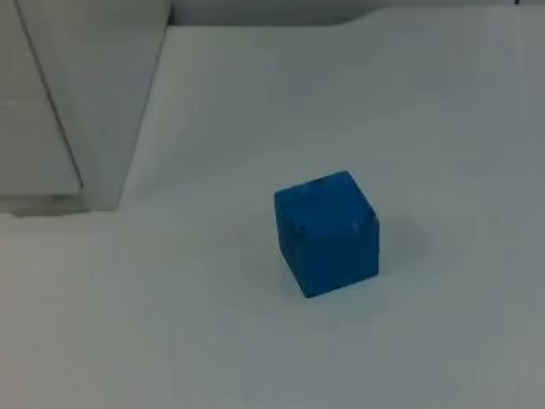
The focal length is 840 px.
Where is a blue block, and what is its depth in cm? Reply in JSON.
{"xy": [327, 233], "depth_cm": 48.8}
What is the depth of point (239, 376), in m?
0.484
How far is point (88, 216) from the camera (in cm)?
57.8
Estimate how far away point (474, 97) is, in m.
0.650
